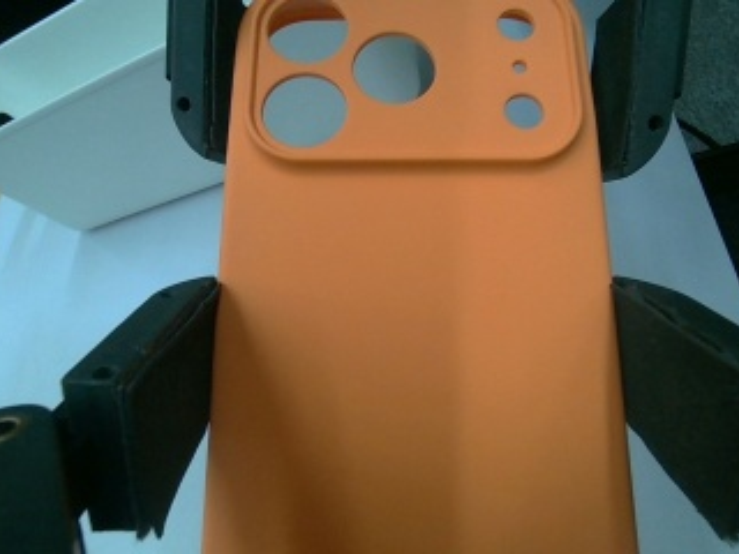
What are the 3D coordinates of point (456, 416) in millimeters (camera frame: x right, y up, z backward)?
(14, -22, -80)

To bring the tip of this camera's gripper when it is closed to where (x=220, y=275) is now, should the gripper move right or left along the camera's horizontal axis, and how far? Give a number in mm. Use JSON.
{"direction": "left", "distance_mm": 33}

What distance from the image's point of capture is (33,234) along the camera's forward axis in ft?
1.263

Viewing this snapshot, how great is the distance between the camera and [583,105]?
93mm

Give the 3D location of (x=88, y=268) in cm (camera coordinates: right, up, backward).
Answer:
(-19.0, 0.6, -33.4)

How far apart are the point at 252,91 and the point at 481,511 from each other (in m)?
0.083

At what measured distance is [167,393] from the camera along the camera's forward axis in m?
0.067

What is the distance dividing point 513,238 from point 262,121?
0.051 meters

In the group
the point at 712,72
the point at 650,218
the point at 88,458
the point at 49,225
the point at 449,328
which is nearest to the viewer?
the point at 88,458

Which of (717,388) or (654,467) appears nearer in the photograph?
(717,388)

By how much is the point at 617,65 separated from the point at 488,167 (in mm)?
40

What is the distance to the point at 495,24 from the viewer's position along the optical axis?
9.6 cm

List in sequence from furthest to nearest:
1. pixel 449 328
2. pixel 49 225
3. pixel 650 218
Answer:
pixel 49 225 > pixel 650 218 > pixel 449 328

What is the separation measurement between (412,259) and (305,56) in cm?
5.0

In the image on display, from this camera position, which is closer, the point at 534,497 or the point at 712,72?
the point at 534,497

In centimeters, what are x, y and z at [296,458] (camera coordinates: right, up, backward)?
(-1.2, -2.9, -7.9)

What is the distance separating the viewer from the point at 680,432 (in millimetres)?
72

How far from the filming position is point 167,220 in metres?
0.321

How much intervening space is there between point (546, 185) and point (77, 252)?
13.80 inches

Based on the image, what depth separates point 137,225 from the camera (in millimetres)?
333

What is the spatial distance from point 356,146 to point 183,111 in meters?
0.040

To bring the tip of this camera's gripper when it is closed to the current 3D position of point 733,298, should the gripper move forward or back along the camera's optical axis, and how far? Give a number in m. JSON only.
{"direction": "forward", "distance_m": 0.059}

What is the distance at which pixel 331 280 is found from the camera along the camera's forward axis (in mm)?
86

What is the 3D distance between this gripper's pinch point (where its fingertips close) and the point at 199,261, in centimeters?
20.7

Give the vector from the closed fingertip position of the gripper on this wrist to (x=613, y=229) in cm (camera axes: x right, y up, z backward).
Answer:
(9.0, 2.6, -8.7)

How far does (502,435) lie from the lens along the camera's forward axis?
8.0 cm
